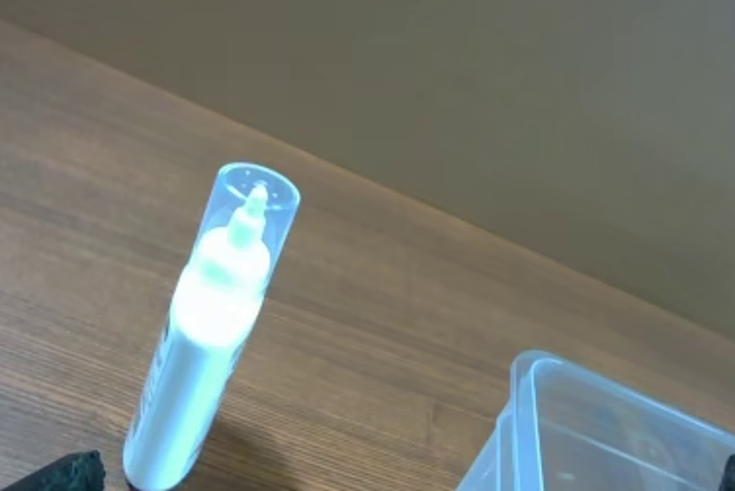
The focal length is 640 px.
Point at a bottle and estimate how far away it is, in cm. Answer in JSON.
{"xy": [255, 198], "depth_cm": 22.2}
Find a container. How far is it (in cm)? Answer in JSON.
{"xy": [591, 484], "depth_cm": 31.3}
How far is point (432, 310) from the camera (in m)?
0.470
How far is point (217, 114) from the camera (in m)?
0.583
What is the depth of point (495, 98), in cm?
56.4
